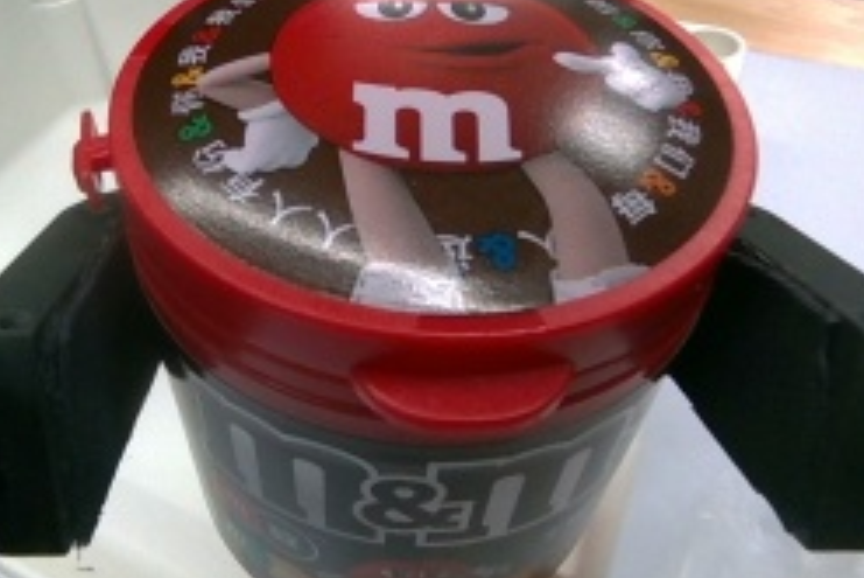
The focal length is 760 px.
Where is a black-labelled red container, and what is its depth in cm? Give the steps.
Pixel: (425, 148)
Endpoints: (110, 112), (642, 399)
Size in pixels = sqrt((642 - 110)^2 + (399 - 112)^2) = 604 px
True size ≈ 6.0 cm
Distance from the camera = focal length * true size / size in pixels = 760 * 6.0 / 604 = 7.5 cm
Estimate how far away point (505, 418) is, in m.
0.062
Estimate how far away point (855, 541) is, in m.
0.075
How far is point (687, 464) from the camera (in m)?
0.217
